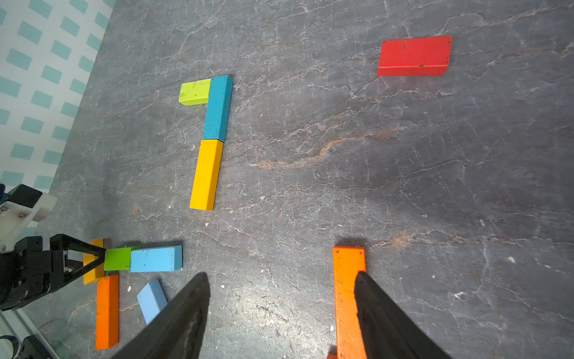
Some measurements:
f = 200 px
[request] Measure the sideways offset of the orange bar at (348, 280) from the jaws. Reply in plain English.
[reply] 2.4 inches right, roughly.
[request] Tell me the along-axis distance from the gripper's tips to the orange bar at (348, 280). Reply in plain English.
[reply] I'd say 2.5 inches.
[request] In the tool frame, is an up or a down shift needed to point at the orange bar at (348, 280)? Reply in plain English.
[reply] It's down in the gripper's frame.
